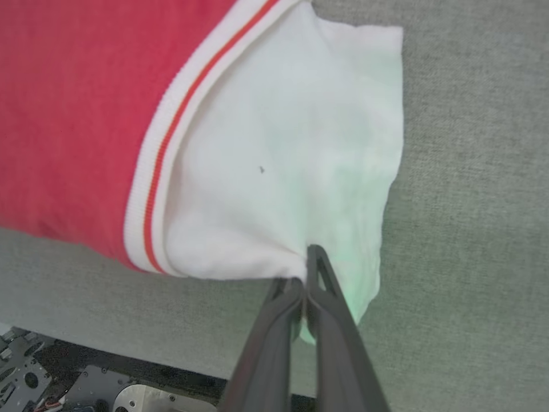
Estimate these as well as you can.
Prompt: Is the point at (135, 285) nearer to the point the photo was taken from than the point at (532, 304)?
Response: nope

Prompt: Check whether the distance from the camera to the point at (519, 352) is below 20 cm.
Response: yep

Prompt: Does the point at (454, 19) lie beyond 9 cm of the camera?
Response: yep

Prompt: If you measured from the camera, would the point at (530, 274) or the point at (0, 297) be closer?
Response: the point at (530, 274)

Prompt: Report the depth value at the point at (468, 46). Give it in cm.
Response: 12.2 cm

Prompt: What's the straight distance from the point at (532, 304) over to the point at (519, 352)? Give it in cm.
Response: 2.6 cm

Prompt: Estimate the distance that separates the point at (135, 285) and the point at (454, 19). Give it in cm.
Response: 21.9 cm

